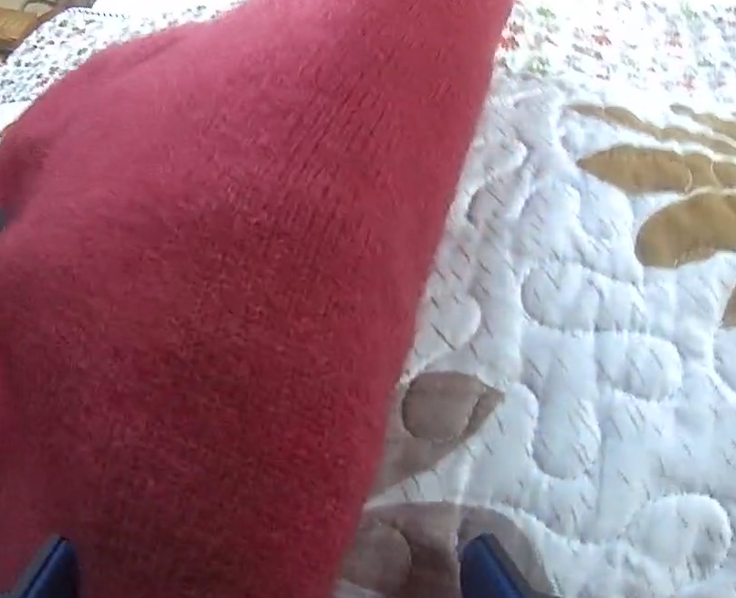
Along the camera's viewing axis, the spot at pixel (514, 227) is 0.161 m out.
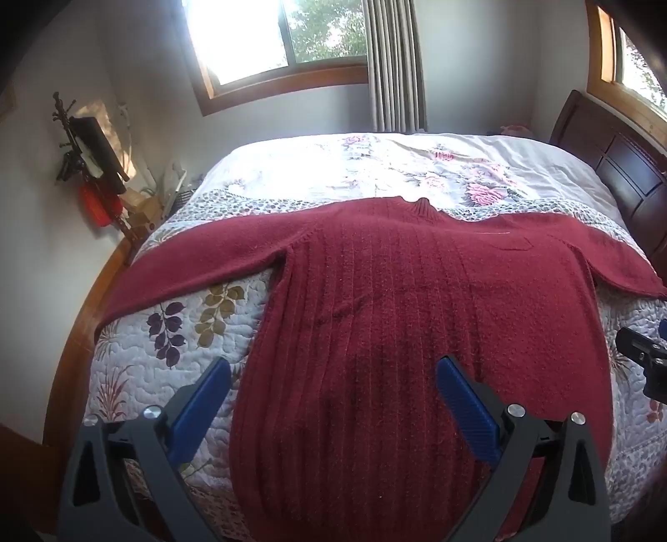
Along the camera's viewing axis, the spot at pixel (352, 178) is 0.863 m out.
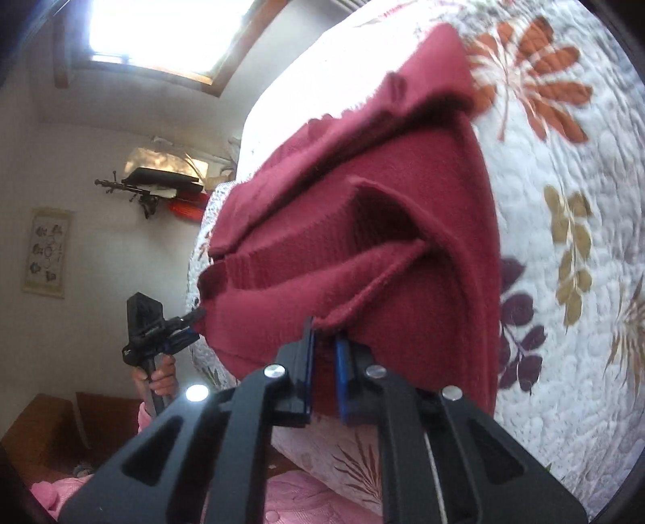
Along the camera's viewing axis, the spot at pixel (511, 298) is 0.124 m out.
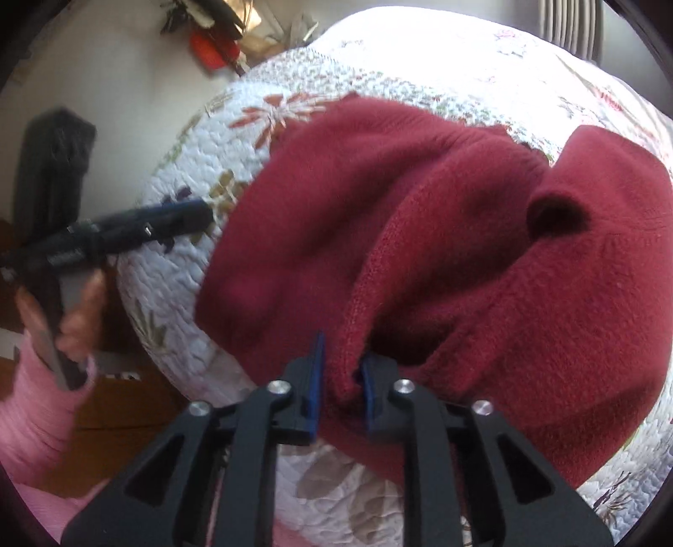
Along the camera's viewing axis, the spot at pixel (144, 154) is 1.475 m out.
